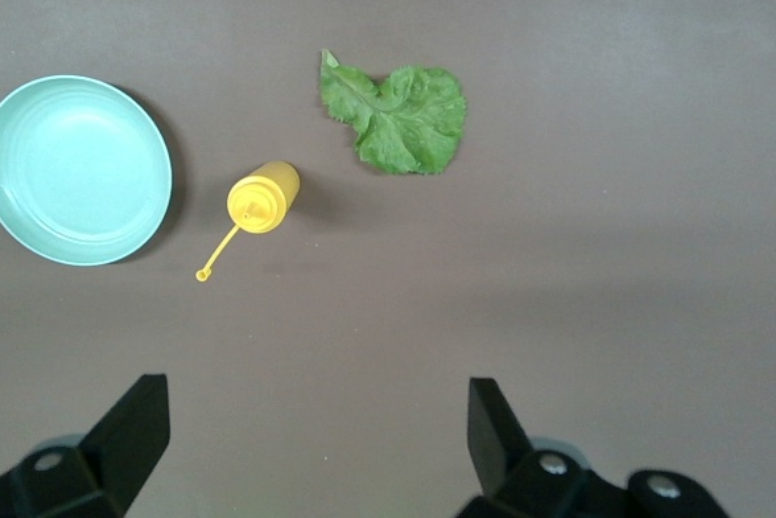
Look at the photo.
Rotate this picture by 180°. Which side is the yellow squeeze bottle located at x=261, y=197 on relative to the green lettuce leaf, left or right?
right

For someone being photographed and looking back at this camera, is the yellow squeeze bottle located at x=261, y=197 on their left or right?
right

